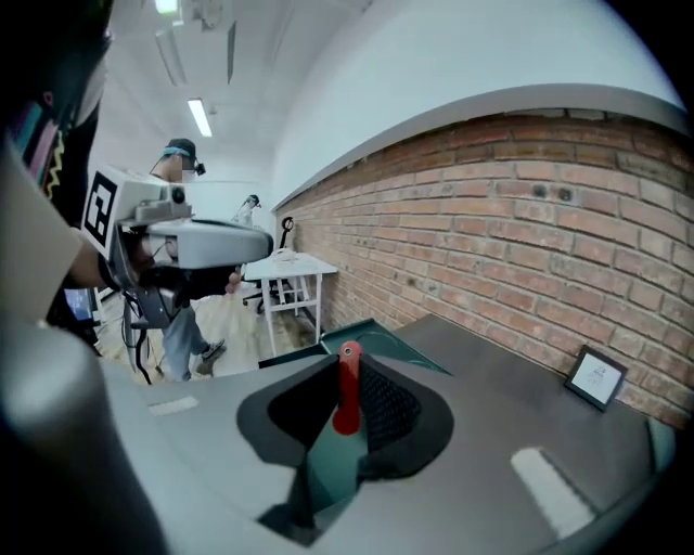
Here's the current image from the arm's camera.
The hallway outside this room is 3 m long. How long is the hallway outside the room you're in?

3 m

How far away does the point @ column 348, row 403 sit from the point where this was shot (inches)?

3.8 inches

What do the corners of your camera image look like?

Dark, from the fisheye lens.

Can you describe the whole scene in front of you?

A gripper holds a small red object above a grey surface with a dark green tray, beside a brick wall with a small dark-framed picture in front of it. On the left is another handheld gripper device with a black-and-white marker. Farther back in the bright room are a white table and people wearing caps.

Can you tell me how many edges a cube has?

A cube has 12 edges.

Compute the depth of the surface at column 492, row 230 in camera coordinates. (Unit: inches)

14.3 inches

